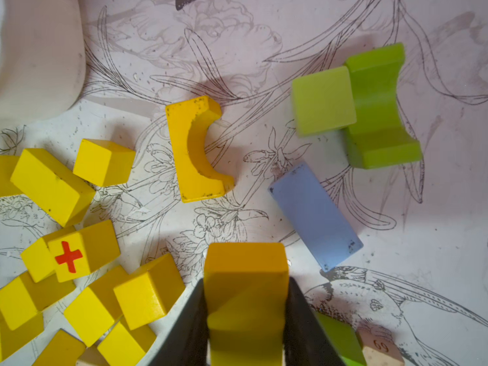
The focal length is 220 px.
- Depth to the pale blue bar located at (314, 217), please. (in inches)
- 5.4 inches
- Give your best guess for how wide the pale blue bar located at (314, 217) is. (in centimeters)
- 2.9 centimeters
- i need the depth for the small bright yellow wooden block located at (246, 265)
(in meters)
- 0.080 meters
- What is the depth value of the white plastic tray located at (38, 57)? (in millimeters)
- 132 millimeters
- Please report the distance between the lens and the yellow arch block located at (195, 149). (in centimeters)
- 14.7 centimeters
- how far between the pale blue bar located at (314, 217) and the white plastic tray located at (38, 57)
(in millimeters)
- 189 millimeters
